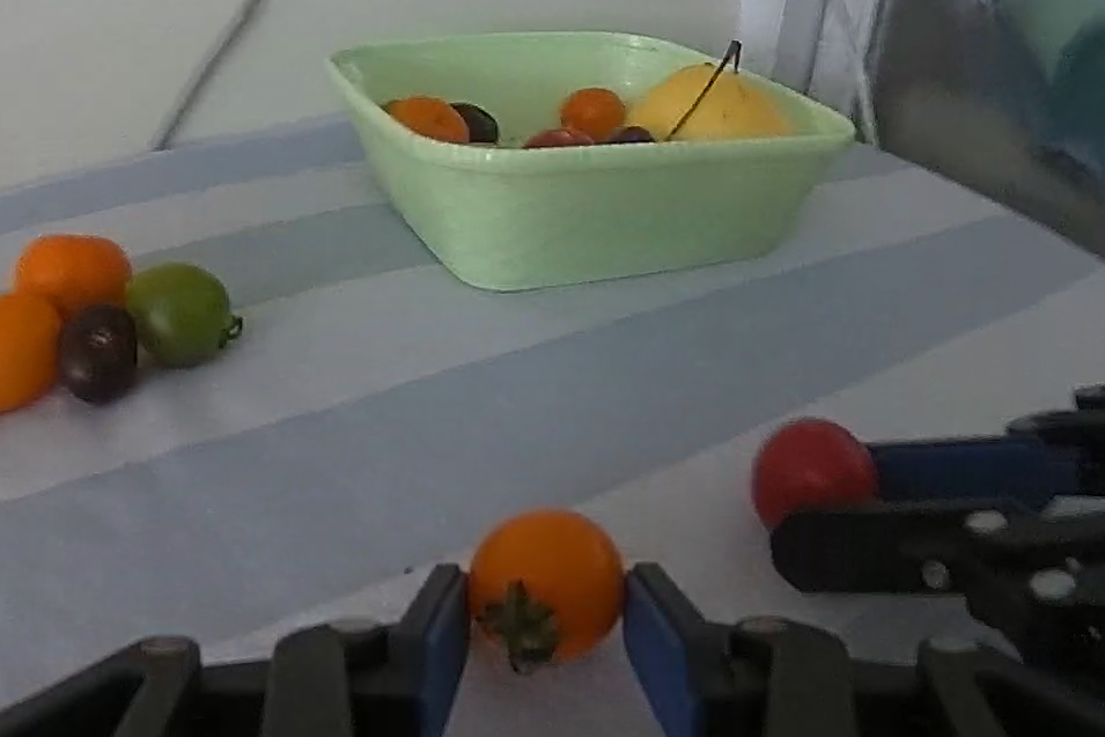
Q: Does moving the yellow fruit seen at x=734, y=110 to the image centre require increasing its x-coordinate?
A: no
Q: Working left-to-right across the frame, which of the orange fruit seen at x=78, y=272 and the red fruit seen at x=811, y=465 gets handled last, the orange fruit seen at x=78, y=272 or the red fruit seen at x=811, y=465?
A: the red fruit
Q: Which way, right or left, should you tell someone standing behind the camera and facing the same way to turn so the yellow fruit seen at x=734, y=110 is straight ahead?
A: right
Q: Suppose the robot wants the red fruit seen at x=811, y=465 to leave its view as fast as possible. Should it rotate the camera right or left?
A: left
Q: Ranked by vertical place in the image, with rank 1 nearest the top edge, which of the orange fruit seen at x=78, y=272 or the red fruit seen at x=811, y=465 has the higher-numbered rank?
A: the red fruit
